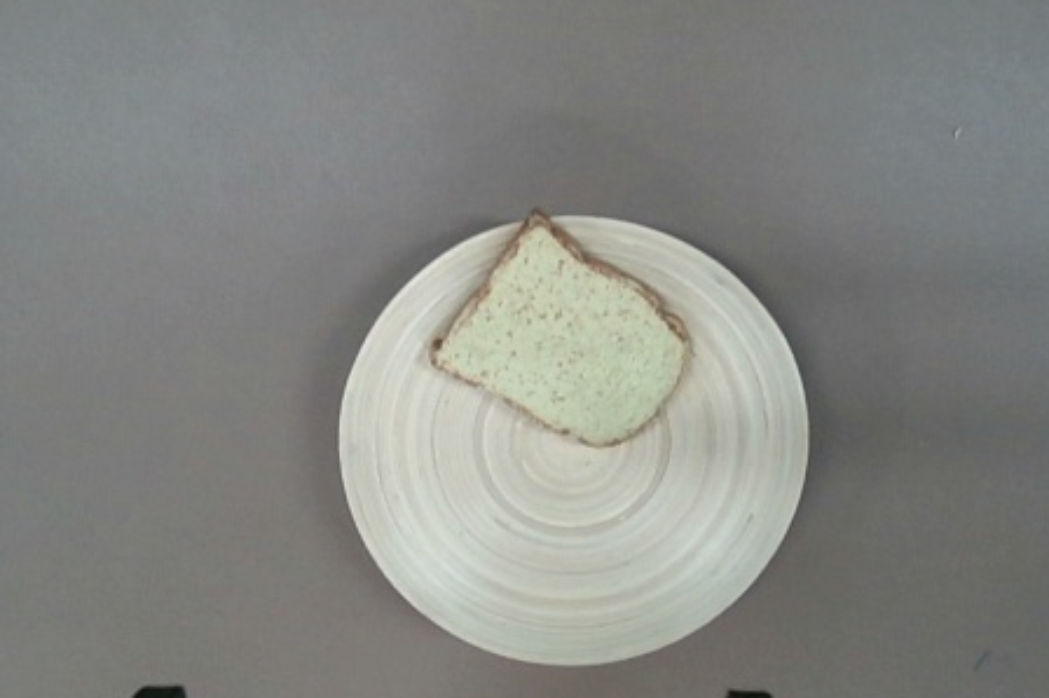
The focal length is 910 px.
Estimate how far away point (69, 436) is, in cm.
63.1
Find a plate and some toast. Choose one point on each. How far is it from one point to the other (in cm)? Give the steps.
Plate: at (556, 558), depth ≈ 62.9 cm
Toast: at (565, 333), depth ≈ 56.4 cm
Difference in the image plane ≈ 15.1 cm
Depth difference = 62.9 - 56.4 = 6.5 cm
Straight-line distance = √(difference in the image plane² + depth difference²) = √(15.1² + 6.5²) = 16.4 cm
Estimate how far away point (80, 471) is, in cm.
63.7
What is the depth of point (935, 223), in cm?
59.4
